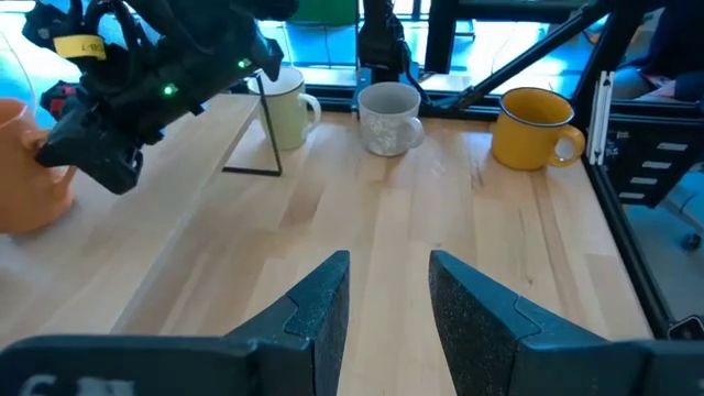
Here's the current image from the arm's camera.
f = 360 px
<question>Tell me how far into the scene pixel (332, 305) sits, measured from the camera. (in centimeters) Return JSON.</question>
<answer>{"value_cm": 7.3}</answer>
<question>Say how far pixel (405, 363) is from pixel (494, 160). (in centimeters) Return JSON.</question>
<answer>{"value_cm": 38.9}</answer>
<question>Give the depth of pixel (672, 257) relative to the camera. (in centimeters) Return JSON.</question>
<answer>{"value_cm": 143.7}</answer>
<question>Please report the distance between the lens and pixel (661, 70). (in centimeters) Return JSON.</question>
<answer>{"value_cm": 119.1}</answer>
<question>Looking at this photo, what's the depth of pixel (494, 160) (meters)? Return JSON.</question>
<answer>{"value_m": 0.622}</answer>
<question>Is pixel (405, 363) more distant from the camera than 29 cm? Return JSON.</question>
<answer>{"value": true}</answer>
